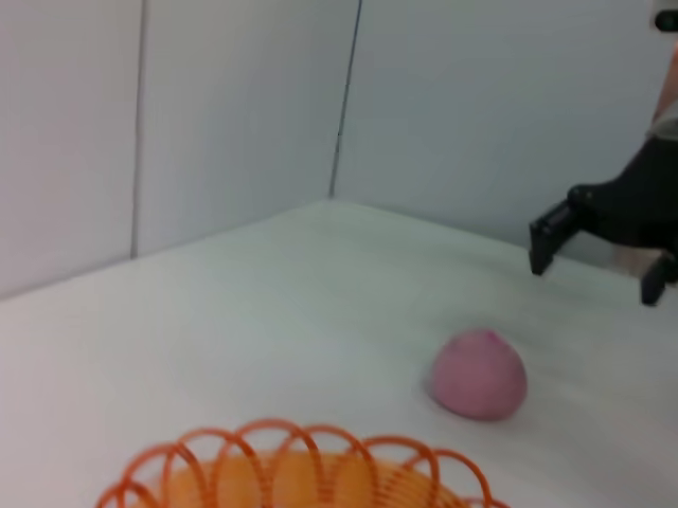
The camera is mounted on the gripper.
1. Which would the camera see as farther away: the surface at 166,407 or the surface at 515,261? Answer in a sentence.
Between the surface at 515,261 and the surface at 166,407, the one that lies farther from the camera is the surface at 515,261.
2. Which would the camera see as farther away: the surface at 415,86 or the surface at 655,381? Answer in a sentence.
Between the surface at 655,381 and the surface at 415,86, the one that lies farther from the camera is the surface at 415,86.
3. Which would the camera see as farther away: the surface at 445,349 or the surface at 571,278? Answer in a sentence.
Between the surface at 571,278 and the surface at 445,349, the one that lies farther from the camera is the surface at 571,278.
